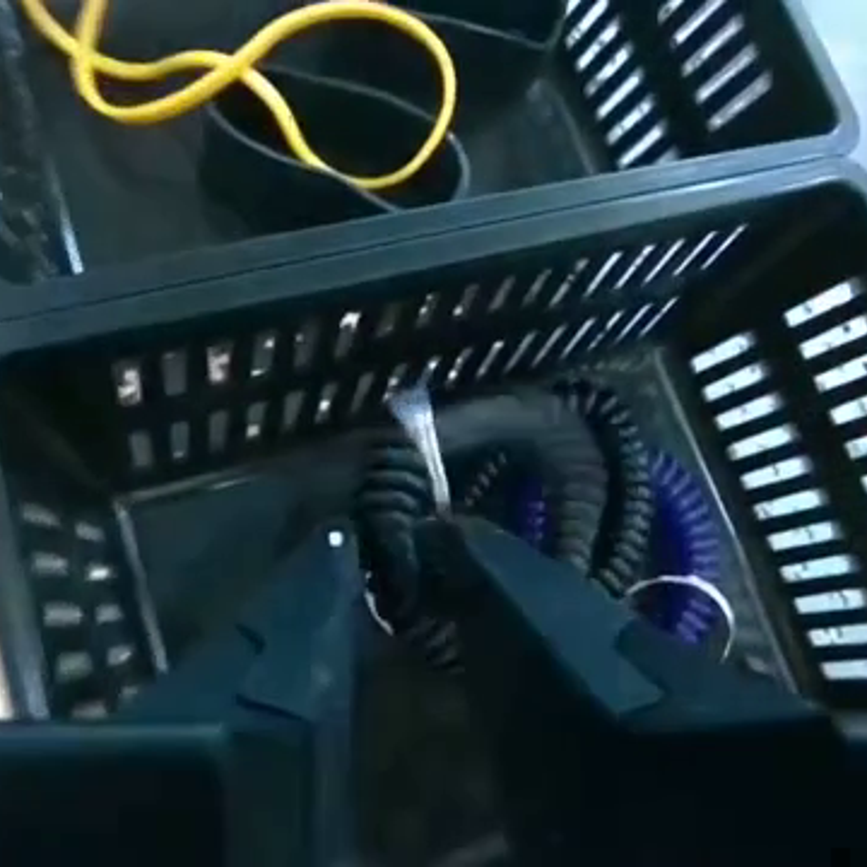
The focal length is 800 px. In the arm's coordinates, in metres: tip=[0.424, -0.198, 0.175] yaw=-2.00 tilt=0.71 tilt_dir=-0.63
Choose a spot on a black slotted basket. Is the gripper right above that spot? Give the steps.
Black slotted basket: at (783, 458)
Spot straight below the gripper: (382, 594)
Offset right in the image: about 0.178 m
Offset up in the image: about 0.069 m
Image right, in the arm's axes = (cos(yaw), sin(yaw)) = (cos(-2.00), sin(-2.00)) = (-0.416, -0.909)
Image up, in the arm's axes = (-sin(yaw), cos(yaw)) = (0.909, -0.416)
Move = offset right * image right + offset up * image up = 0.178 * (-0.416, -0.909) + 0.069 * (0.909, -0.416) = (-0.011, -0.191) m
Target = tip + move = (0.424, -0.198) + (-0.011, -0.191) = (0.413, -0.389) m
Length of the move = sqrt((-0.011)^2 + (-0.191)^2) = 0.191 m
Lined up (within 0.02 m)? 0.191 >= 0.02, so no
